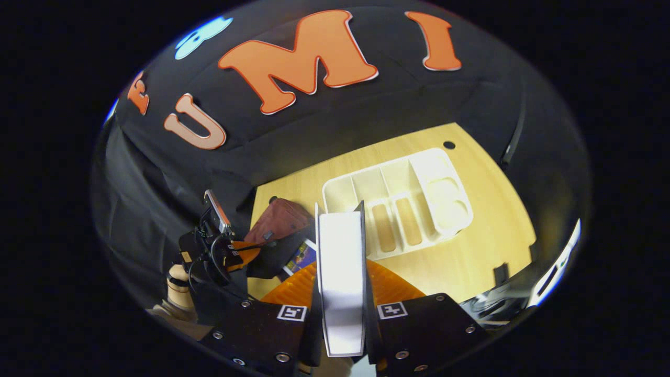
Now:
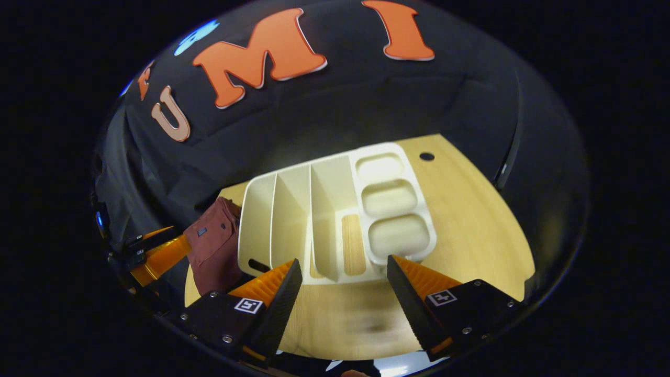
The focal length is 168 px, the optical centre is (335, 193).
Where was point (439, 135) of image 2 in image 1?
[454, 123]
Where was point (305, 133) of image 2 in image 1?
[350, 131]
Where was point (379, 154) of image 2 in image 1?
[430, 158]
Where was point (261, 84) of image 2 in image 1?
[314, 91]
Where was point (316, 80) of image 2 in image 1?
[365, 87]
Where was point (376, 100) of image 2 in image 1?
[410, 102]
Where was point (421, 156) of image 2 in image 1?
[444, 144]
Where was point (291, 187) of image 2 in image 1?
[362, 185]
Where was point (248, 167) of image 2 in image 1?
[290, 164]
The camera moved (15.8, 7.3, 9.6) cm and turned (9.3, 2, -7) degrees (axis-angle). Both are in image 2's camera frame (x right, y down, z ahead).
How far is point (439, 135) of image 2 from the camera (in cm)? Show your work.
In image 1: (454, 123)
Lens distortion: too large to triangulate
Estimated depth ≈ 57.5 cm
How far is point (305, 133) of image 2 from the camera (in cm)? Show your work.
In image 1: (350, 131)
Lens distortion: too large to triangulate
Estimated depth ≈ 52.9 cm
